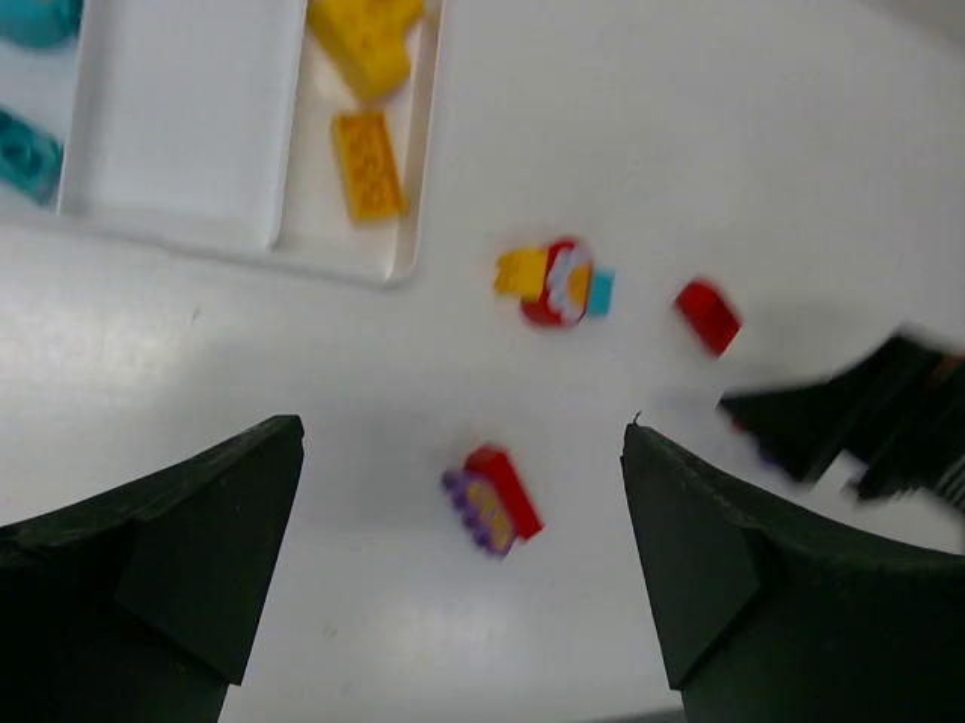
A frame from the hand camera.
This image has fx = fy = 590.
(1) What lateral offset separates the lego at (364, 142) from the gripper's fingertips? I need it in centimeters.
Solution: left 6.9cm
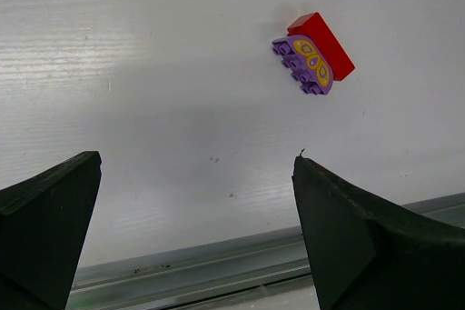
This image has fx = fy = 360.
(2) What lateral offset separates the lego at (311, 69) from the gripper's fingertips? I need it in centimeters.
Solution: right 9.4cm
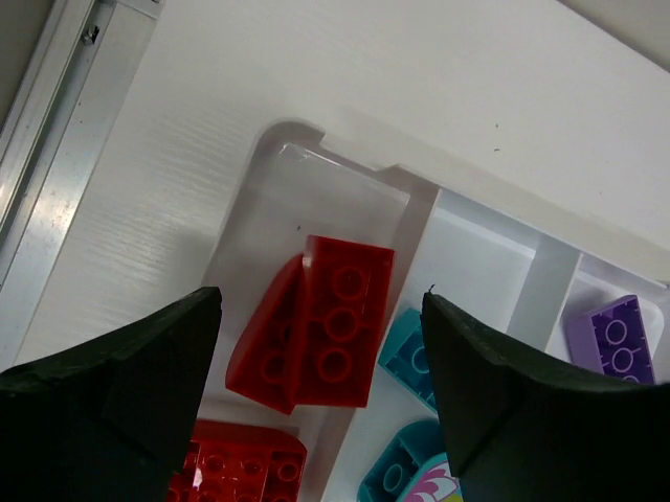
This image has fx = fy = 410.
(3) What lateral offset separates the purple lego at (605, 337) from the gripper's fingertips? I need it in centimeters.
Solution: right 14.7cm
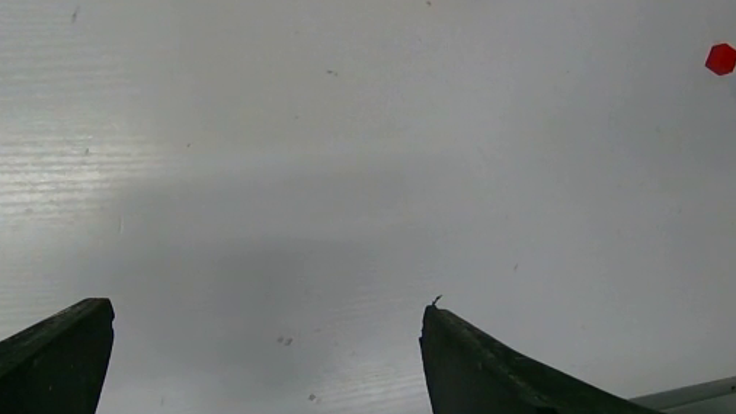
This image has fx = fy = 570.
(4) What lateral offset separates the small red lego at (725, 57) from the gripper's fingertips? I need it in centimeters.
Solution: right 31.7cm
